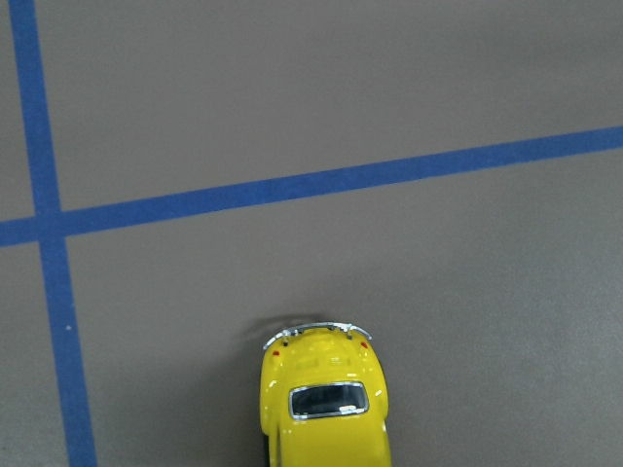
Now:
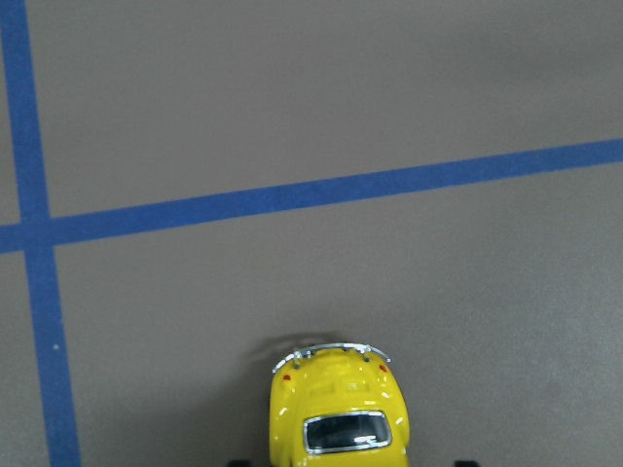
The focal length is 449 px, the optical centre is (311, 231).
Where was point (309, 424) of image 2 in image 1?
[294, 393]
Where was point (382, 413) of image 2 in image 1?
[361, 384]
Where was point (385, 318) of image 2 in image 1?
[369, 300]
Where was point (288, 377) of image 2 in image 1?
[277, 353]
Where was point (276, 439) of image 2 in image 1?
[266, 408]
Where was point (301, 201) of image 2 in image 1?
[290, 193]
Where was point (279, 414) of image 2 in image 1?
[269, 387]
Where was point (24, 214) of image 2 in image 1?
[38, 208]
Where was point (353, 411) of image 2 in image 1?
[335, 381]
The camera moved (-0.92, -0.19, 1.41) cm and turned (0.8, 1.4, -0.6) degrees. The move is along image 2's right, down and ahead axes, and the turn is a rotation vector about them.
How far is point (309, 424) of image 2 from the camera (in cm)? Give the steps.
In image 1: (294, 393)
Lens distortion: small
With the camera's turn undone = (294, 393) rotated by (-0.8, -1.4, 0.6) degrees = (281, 400)
Disparity in x = 281 − 309 = -28 px
Pixels from centre = 281 − 311 = -30 px
Depth = (focal length × move right − pixels from centre × move ahead) ÷ disparity = (449 × (-0.92) − (-30) × 1.41) ÷ (-28) = (-413.08 − (-42.3)) ÷ (-28) = -370.78 ÷ (-28) = 13.2 cm
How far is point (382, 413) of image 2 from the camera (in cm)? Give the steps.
In image 1: (361, 384)
Lens distortion: small
With the camera's turn undone = (361, 384) rotated by (-0.8, -1.4, 0.6) degrees = (348, 391)
Disparity in x = 348 − 382 = -34 px
Pixels from centre = 348 − 311 = 37 px
Depth = (focal length × move right − pixels from centre × move ahead) ÷ disparity = (449 × (-0.92) − 37 × 1.41) ÷ (-34) = (-413.08 − 52.17) ÷ (-34) = -465.25 ÷ (-34) = 13.7 cm
